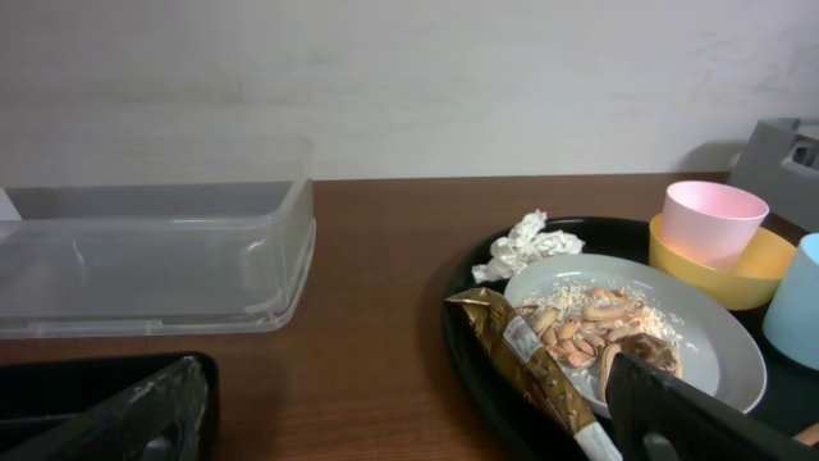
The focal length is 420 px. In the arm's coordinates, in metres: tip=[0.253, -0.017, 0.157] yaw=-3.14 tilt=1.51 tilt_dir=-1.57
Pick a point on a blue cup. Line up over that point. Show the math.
Blue cup: at (791, 319)
Going straight down, the gripper lands: below the picture
Error right in the picture ~ 0.291 m
Error up in the picture ~ 0.174 m
Picture right, in the arm's axes = (cos(yaw), sin(yaw)) = (cos(-3.14), sin(-3.14)) = (-1.000, -0.002)
Picture up, in the arm's axes = (-sin(yaw), cos(yaw)) = (0.002, -1.000)
Move = error right * picture right + error up * picture up = 0.291 * (-1.000, -0.002) + 0.174 * (0.002, -1.000) = (-0.291, -0.175) m
Target = tip + move = (0.253, -0.017) + (-0.291, -0.175) = (-0.038, -0.192) m
Length of the move = sqrt((-0.291)**2 + (-0.175)**2) = 0.340 m
Lined up to begin with (within 0.02 m)? 0.340 >= 0.02, so no
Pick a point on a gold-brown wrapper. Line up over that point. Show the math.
Gold-brown wrapper: at (535, 377)
Going straight down, the gripper lands: below the picture
Error right in the picture ~ 0.086 m
Error up in the picture ~ 0.126 m
Picture right, in the arm's axes = (cos(yaw), sin(yaw)) = (cos(-3.14), sin(-3.14)) = (-1.000, -0.002)
Picture up, in the arm's axes = (-sin(yaw), cos(yaw)) = (0.002, -1.000)
Move = error right * picture right + error up * picture up = 0.086 * (-1.000, -0.002) + 0.126 * (0.002, -1.000) = (-0.086, -0.126) m
Target = tip + move = (0.253, -0.017) + (-0.086, -0.126) = (0.167, -0.143) m
Length of the move = sqrt((-0.086)**2 + (-0.126)**2) = 0.153 m
Lined up to begin with (within 0.02 m)? 0.153 >= 0.02, so no
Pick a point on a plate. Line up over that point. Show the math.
Plate: at (723, 365)
Going straight down, the gripper lands: below the picture
Error right in the picture ~ 0.242 m
Error up in the picture ~ 0.158 m
Picture right, in the arm's axes = (cos(yaw), sin(yaw)) = (cos(-3.14), sin(-3.14)) = (-1.000, -0.002)
Picture up, in the arm's axes = (-sin(yaw), cos(yaw)) = (0.002, -1.000)
Move = error right * picture right + error up * picture up = 0.242 * (-1.000, -0.002) + 0.158 * (0.002, -1.000) = (-0.242, -0.158) m
Target = tip + move = (0.253, -0.017) + (-0.242, -0.158) = (0.011, -0.175) m
Length of the move = sqrt((-0.242)**2 + (-0.158)**2) = 0.289 m
Lined up to begin with (within 0.02 m)? 0.289 >= 0.02, so no
